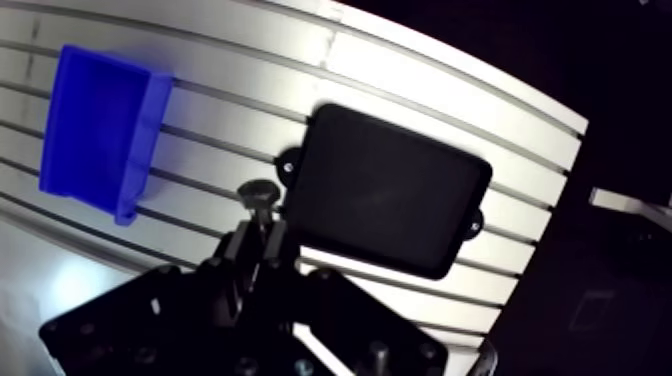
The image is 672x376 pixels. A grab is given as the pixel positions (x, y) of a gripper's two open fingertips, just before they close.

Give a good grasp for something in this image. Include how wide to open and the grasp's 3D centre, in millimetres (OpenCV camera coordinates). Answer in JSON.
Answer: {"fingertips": [[114, 72], [122, 44]], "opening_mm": 28, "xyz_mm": [-201, -132, 303]}

